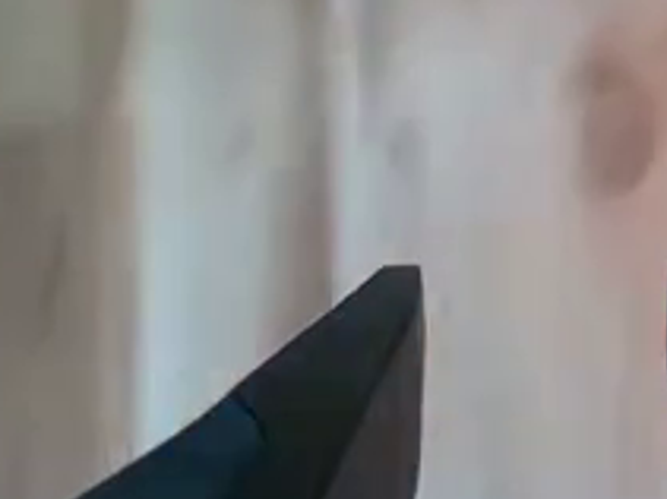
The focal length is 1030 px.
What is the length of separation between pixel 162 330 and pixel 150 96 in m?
0.053

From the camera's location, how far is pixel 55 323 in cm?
23.6

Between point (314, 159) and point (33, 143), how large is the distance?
2.52 inches

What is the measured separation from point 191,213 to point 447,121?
0.200 feet

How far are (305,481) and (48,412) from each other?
18.1cm

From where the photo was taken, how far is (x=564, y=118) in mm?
229

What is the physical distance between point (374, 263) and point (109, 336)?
60 mm

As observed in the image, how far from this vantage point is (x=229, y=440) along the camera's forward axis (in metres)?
0.070

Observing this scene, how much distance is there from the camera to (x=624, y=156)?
22.6 centimetres

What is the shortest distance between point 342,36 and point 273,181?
3.7 cm

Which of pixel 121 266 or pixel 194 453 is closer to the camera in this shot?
pixel 194 453

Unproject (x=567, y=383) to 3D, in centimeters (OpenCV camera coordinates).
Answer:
(5.1, 2.9, 22.2)

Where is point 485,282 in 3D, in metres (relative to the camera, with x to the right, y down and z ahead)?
(0.034, 0.007, 0.226)

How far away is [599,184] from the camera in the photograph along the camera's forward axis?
0.226 m

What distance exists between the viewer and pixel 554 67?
230mm

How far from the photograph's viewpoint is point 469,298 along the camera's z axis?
226 millimetres

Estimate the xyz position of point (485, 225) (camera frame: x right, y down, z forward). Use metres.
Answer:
(0.034, -0.005, 0.228)

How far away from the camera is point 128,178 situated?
23.8 cm

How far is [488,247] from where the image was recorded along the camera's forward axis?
0.746ft

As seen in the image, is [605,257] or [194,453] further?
[605,257]
